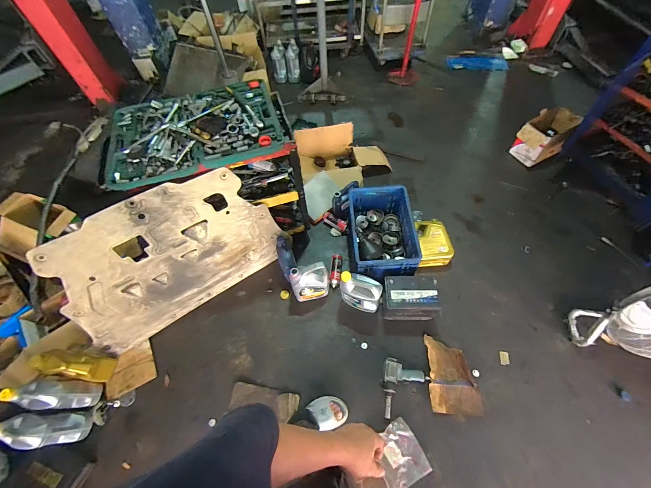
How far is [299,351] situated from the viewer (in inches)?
58.04

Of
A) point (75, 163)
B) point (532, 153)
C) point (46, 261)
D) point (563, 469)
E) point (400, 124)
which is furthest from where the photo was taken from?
point (400, 124)

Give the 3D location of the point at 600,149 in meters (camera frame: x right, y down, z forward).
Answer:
(1.810, -0.624, 1.926)

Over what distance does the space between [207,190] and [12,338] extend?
136.4 cm

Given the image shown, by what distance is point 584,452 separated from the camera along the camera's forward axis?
4.113 feet

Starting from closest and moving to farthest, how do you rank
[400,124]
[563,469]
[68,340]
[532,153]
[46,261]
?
[46,261] → [563,469] → [68,340] → [532,153] → [400,124]

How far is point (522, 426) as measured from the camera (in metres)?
1.299

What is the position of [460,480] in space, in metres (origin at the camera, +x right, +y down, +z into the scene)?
(0.560, 0.982, 1.217)

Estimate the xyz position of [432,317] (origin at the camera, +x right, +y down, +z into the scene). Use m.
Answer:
(0.573, 0.391, 1.562)

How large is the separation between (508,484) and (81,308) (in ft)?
6.259

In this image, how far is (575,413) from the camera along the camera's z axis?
132.2cm

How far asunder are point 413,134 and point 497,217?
92.2 cm

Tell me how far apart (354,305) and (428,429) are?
632 mm

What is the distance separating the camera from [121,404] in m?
1.420

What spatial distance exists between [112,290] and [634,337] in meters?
2.329

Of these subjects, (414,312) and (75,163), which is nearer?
(414,312)

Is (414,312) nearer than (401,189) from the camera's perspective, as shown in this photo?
Yes

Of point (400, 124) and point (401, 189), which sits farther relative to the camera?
point (400, 124)

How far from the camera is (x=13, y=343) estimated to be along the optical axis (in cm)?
151.3

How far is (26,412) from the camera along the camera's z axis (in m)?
1.238

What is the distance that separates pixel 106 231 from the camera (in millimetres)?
1086

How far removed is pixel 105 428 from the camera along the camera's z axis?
1398mm

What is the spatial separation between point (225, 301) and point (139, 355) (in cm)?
48.3
